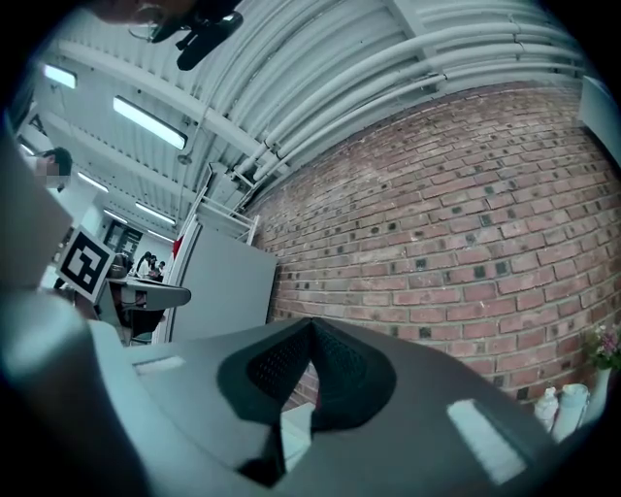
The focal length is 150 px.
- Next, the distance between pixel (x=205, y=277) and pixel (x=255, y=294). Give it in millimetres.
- 290 millimetres
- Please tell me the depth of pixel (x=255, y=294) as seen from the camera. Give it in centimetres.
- 77.4 centimetres
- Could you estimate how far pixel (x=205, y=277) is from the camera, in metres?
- 0.591 metres
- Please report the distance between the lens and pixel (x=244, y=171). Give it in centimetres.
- 156.6 centimetres
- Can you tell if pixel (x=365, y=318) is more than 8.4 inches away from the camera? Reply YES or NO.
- YES
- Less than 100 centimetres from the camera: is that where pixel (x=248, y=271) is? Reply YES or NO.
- YES
